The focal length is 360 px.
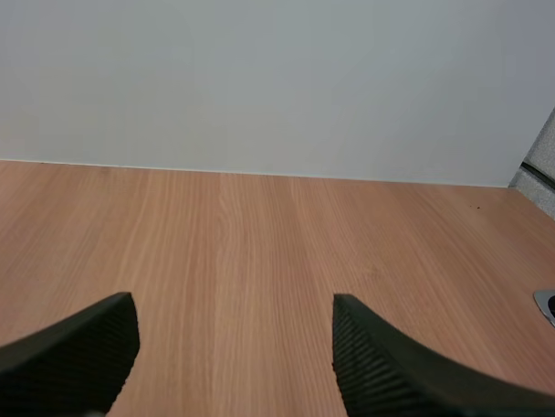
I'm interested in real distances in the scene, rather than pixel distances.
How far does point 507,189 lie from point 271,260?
1.250 feet

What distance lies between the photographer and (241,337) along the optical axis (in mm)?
252

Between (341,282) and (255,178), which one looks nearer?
(341,282)

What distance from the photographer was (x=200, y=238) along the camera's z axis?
33.2 cm

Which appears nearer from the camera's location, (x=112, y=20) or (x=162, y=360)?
(x=162, y=360)

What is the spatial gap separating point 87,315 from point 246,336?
0.176 meters

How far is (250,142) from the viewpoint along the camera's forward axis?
1.364 feet

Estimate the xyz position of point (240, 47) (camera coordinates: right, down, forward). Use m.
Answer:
(-0.037, -0.162, 0.354)

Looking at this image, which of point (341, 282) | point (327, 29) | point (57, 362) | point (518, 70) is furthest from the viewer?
point (518, 70)

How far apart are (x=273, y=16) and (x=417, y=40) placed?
155mm

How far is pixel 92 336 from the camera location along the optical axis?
89 millimetres

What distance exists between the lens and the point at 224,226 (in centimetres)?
35.1

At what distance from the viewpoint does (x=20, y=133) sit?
0.377m

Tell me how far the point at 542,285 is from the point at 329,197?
0.753 ft

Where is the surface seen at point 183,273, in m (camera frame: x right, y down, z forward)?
(-0.079, 0.054, 0.293)

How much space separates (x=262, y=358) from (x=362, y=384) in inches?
6.71

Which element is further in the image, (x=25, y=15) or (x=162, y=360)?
(x=25, y=15)

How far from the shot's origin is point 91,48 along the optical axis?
0.338 m

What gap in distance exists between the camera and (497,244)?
0.388 metres

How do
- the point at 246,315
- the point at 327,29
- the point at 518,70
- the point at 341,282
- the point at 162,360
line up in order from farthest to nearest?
the point at 518,70 > the point at 327,29 > the point at 341,282 > the point at 246,315 > the point at 162,360

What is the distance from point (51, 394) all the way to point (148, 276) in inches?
8.74

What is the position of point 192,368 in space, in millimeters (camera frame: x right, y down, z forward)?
(-56, 104, 228)

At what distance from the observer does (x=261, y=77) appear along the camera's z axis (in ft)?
1.227
